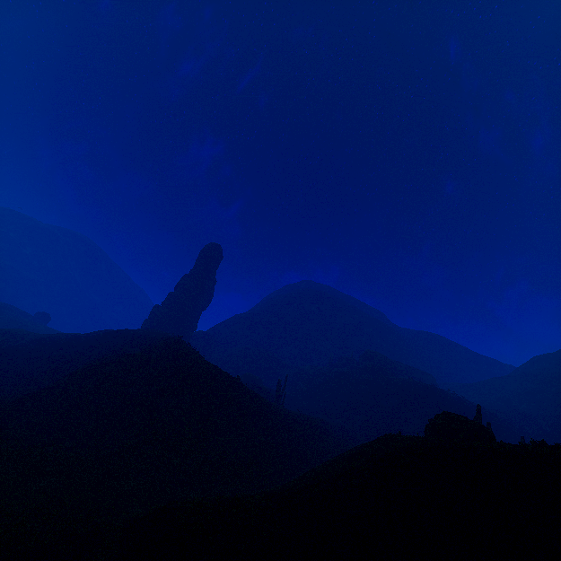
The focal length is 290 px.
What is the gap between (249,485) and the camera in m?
23.5

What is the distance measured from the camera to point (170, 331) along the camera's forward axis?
63.4m

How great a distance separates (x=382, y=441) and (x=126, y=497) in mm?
16387

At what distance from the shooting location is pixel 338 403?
5028 cm

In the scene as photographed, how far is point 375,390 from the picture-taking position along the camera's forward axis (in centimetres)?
5091

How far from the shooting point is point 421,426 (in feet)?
141

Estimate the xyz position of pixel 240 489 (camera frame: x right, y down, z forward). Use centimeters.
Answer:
(-318, 1642, 2250)

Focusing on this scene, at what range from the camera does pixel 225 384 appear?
32.1 m

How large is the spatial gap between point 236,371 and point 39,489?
54.8m

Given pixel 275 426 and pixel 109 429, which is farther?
pixel 275 426

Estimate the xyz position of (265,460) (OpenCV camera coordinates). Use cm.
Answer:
(-140, 1637, 2600)

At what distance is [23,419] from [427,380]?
66.8 m

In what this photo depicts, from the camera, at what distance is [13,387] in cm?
3346

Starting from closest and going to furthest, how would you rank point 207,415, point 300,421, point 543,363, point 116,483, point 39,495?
point 39,495 → point 116,483 → point 207,415 → point 300,421 → point 543,363

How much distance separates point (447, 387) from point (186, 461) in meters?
73.0

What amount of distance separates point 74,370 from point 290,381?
40.8 meters

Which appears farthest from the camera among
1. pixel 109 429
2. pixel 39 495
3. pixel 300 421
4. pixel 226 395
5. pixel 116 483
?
pixel 300 421

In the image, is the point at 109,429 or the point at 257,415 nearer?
the point at 109,429

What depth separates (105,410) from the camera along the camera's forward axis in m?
25.9

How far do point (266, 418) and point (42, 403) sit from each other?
21.5m

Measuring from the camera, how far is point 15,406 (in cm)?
2566

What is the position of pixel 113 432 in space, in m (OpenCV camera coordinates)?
(-13.89, 12.64, 23.80)

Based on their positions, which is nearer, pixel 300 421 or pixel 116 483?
pixel 116 483
